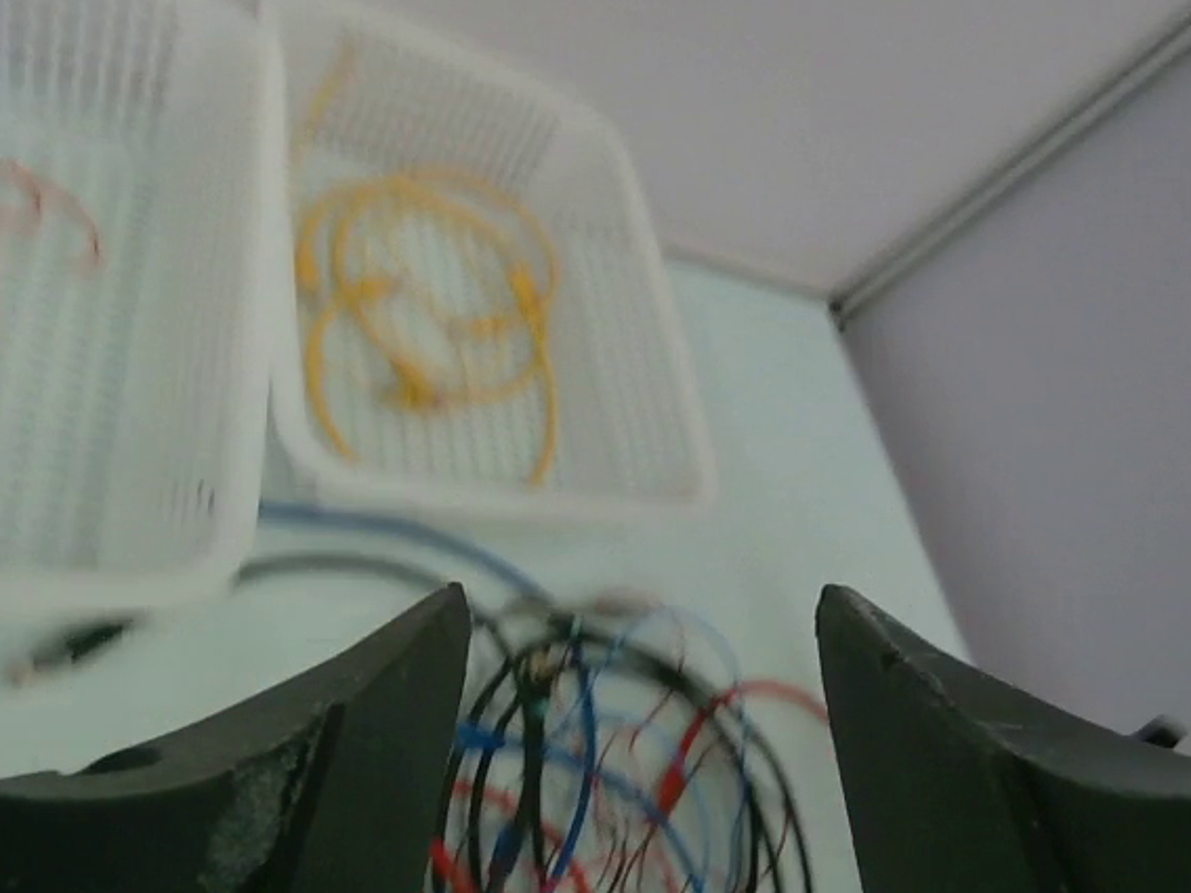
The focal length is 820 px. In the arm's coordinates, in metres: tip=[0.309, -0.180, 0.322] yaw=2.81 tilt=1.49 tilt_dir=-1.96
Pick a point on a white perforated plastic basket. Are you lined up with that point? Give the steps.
White perforated plastic basket: pixel (122, 372)
Spot straight below the gripper: (248, 863)
Error right in the picture ≈ -0.114 m
Error up in the picture ≈ 0.206 m
Picture right, in the arm's axes = (cos(yaw), sin(yaw)) = (cos(2.81), sin(2.81)) = (-0.946, 0.326)
Picture up, in the arm's axes = (-sin(yaw), cos(yaw)) = (-0.326, -0.946)
Move = error right × picture right + error up × picture up = -0.114 × (-0.946, 0.326) + 0.206 × (-0.326, -0.946) = (0.041, -0.232) m
Target = tip + move = (0.309, -0.180) + (0.041, -0.232) = (0.350, -0.412) m
Distance to move = √(0.041² + (-0.232)²) = 0.236 m
Lined up (within 0.02 m)? 0.236 ≥ 0.02, so no
